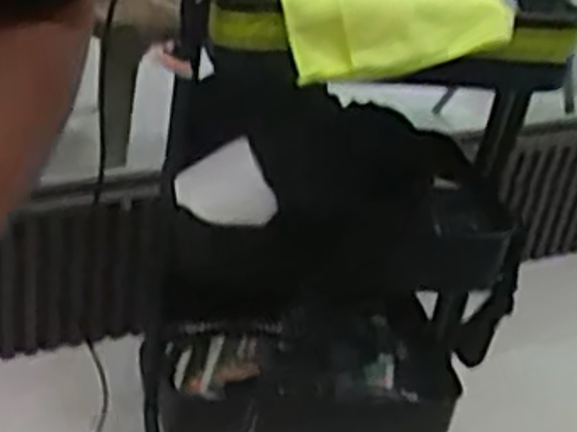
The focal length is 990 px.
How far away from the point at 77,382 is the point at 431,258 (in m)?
0.590

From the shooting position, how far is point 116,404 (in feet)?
4.918

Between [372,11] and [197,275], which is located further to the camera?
[197,275]

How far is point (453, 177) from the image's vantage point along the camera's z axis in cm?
145.0

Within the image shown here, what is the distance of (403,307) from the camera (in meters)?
1.628

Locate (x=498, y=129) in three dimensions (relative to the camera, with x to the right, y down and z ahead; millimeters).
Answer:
(283, -116, 1397)

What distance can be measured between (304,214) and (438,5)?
0.651m

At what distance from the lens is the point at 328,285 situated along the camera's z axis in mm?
1672

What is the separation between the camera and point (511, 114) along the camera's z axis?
135.1cm

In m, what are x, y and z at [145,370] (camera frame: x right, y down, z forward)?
(-0.220, 0.237, 1.505)

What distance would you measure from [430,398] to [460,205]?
32.3 cm

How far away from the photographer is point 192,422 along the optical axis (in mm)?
1430

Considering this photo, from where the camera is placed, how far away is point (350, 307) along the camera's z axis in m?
1.645

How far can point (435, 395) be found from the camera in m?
1.533

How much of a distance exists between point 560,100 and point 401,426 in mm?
1528

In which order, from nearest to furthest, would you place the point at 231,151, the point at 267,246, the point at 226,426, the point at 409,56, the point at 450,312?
1. the point at 409,56
2. the point at 231,151
3. the point at 226,426
4. the point at 450,312
5. the point at 267,246

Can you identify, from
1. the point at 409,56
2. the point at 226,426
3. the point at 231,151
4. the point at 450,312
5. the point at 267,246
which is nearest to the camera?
the point at 409,56

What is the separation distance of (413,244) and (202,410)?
1.462 feet

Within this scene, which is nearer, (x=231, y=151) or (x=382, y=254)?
(x=231, y=151)

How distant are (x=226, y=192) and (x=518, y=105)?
1.345 ft

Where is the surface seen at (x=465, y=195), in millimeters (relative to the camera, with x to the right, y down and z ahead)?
(245, -27, 1418)

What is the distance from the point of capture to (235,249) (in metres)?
1.782

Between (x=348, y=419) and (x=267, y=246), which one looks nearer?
(x=348, y=419)
